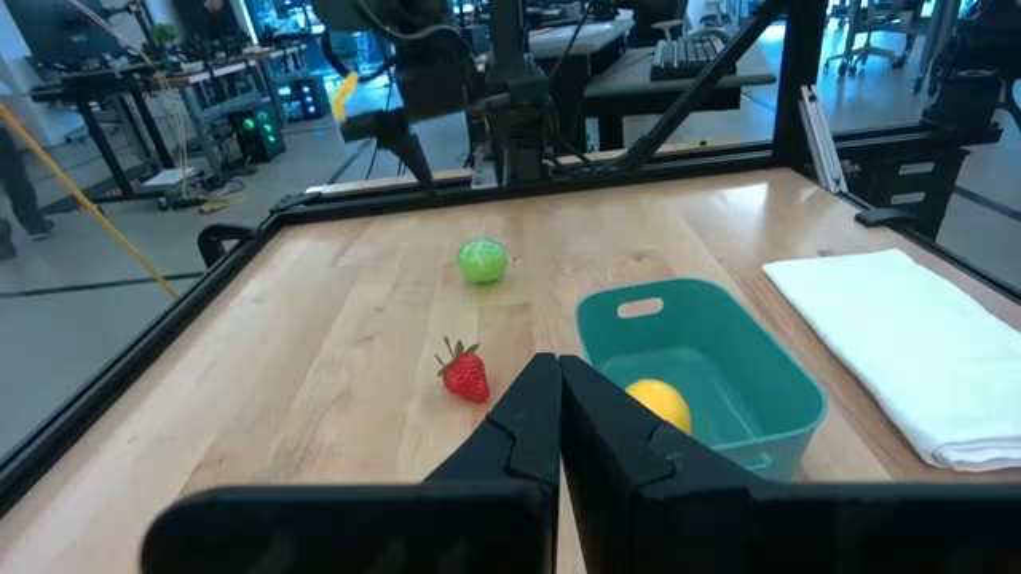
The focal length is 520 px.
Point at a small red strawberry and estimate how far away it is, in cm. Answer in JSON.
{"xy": [463, 373], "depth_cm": 36.8}
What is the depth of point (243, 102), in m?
4.234
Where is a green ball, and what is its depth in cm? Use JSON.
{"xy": [484, 254], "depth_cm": 50.5}
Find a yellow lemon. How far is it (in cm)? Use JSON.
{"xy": [654, 391], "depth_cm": 29.9}
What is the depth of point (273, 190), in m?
3.799
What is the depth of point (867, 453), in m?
0.290
